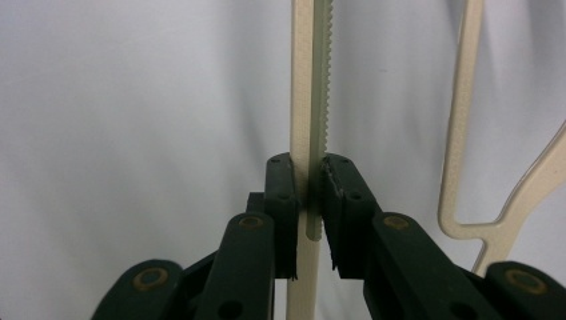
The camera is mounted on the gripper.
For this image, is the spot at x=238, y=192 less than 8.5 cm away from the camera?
Nope
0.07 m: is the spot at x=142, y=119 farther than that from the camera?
Yep
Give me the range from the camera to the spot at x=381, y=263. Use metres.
Roughly 0.061 m from the viewpoint.
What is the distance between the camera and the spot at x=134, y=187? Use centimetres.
I'd estimate 14.4 cm.
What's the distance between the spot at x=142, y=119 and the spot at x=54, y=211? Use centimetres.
Straight line: 6.4 cm.
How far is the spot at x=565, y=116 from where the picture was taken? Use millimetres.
Maybe 162 mm.
